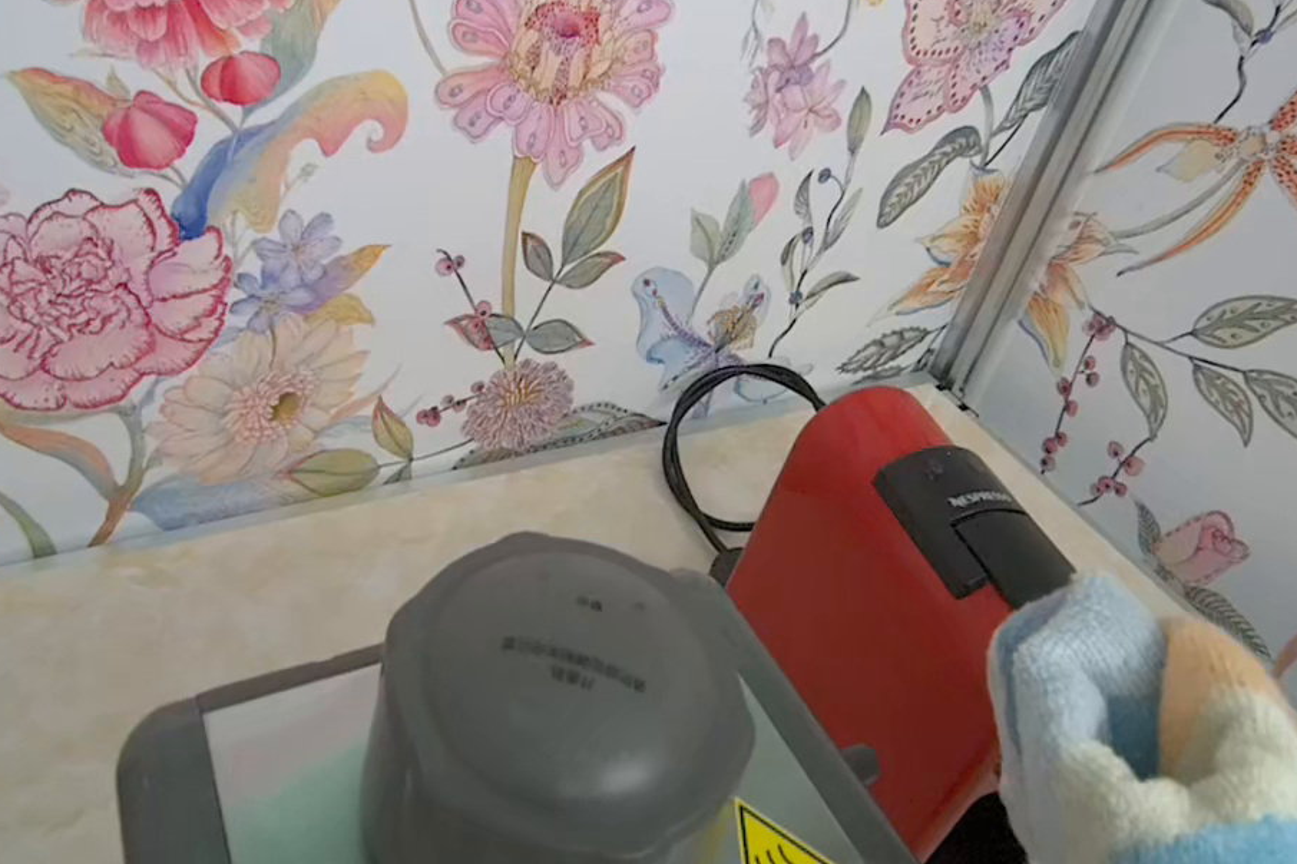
Side to side, the width of the dark round lid is about 70 mm.
From the lens, the dark round lid is about 171 mm away.
